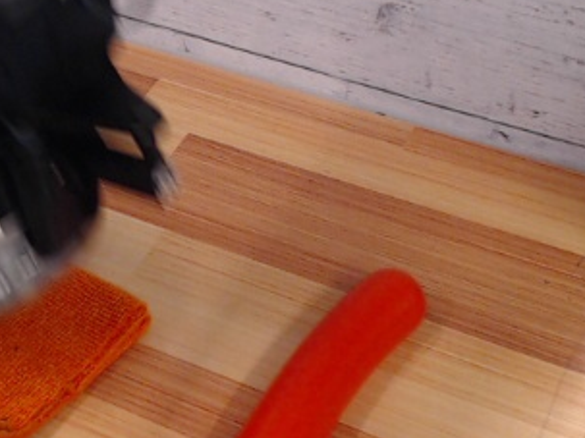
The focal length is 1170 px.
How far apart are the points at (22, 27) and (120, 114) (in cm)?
3.7
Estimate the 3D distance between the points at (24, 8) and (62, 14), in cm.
1.9
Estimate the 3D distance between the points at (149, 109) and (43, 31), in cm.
3.8
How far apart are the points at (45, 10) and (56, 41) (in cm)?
1.2
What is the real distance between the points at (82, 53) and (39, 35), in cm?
2.4
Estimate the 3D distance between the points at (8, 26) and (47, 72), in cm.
2.5
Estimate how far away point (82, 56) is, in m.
0.359
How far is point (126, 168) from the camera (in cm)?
34.9
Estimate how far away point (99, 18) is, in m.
0.360
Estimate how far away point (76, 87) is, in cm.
35.0
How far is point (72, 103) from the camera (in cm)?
34.5
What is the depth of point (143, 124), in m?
0.334
